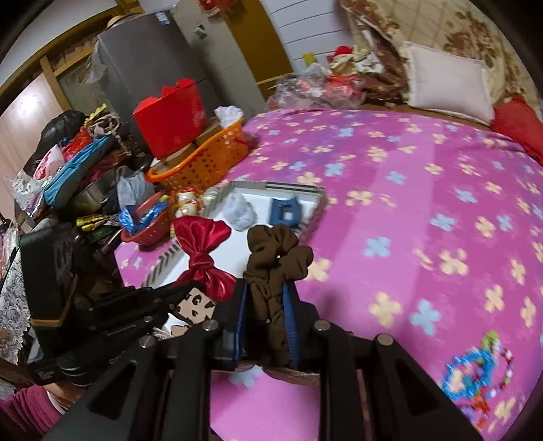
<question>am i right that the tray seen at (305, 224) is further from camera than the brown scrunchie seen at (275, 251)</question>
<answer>Yes</answer>
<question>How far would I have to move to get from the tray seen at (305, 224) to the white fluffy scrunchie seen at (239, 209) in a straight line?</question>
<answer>Measured point to point, the tray seen at (305, 224) and the white fluffy scrunchie seen at (239, 209) are 12.7 centimetres apart.</answer>
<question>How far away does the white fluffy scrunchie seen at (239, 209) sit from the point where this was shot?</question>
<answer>The distance between the lens and the white fluffy scrunchie seen at (239, 209) is 35.8 centimetres.</answer>
